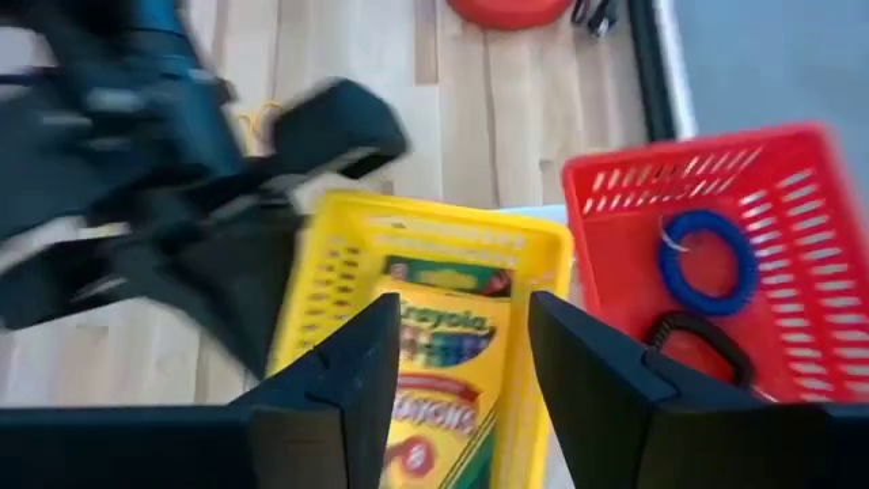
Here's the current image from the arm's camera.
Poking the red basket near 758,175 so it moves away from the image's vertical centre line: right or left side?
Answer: Left
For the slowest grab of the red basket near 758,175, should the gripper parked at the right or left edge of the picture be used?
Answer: Left
